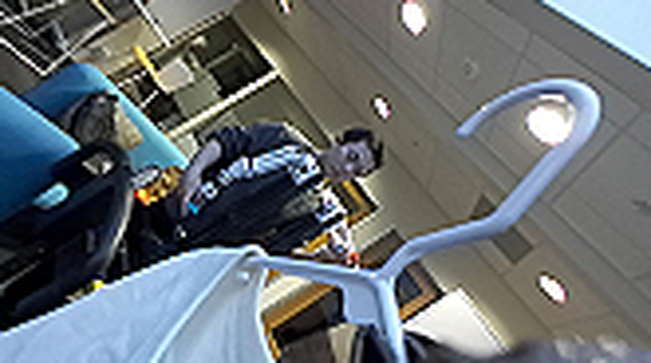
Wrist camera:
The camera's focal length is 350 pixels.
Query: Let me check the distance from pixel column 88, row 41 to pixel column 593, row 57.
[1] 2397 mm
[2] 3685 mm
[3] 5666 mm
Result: 2
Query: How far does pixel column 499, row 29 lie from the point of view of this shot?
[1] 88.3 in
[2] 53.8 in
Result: 1
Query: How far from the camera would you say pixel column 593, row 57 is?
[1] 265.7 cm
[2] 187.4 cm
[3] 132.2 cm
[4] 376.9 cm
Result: 2
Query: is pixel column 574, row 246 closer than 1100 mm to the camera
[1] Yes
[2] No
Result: 2
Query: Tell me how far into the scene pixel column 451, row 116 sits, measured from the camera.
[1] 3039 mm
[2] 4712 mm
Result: 1
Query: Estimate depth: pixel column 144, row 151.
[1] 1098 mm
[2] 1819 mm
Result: 2
